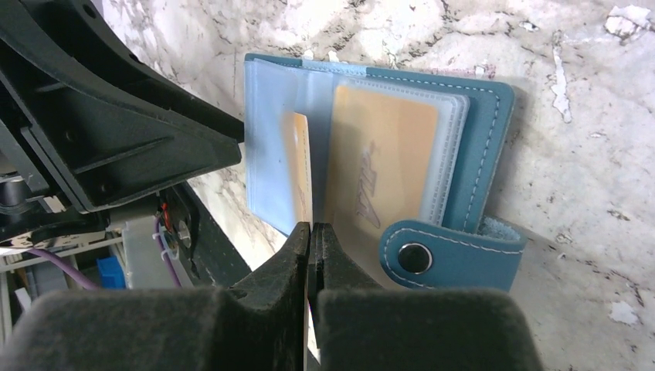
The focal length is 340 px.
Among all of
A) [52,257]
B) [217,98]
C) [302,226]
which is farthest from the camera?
[52,257]

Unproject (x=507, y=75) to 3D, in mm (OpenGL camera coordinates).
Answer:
(52, 33, -98)

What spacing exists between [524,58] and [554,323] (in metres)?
0.08

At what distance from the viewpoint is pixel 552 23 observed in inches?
3.42

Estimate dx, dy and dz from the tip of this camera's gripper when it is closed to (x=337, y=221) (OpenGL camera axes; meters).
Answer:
(0.010, 0.003, -0.004)

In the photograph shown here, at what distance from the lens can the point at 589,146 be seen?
0.09 m

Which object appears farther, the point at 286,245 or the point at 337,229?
the point at 337,229

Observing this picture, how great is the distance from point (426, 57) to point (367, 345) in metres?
0.11

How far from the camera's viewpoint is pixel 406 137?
117 millimetres

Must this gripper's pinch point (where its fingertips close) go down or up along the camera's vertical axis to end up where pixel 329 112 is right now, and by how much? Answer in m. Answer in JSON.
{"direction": "up", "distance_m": 0.051}

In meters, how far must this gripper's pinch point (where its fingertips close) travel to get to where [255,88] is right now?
0.08

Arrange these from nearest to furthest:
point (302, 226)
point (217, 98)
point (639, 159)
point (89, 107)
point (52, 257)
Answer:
point (639, 159) < point (302, 226) < point (89, 107) < point (217, 98) < point (52, 257)

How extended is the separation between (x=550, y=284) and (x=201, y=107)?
19.3cm

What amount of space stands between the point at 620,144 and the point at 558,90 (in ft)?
0.07

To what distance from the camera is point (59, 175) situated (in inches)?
6.34

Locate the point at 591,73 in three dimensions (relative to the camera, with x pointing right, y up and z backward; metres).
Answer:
(0.066, 0.029, -0.083)

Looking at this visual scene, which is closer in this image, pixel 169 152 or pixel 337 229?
pixel 337 229

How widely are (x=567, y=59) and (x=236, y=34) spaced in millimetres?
181

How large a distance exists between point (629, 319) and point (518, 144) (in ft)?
0.18

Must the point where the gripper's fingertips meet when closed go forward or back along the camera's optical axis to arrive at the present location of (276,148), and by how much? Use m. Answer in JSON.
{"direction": "forward", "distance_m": 0.030}

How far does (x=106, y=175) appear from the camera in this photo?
17.6 cm

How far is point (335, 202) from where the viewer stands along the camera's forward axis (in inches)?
5.96

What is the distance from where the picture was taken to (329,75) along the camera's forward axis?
5.57 inches

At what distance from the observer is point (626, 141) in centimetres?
8.1

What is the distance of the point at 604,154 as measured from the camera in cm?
8.4

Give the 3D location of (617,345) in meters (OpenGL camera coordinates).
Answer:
(0.079, -0.043, -0.091)

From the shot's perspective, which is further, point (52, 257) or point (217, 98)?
point (52, 257)
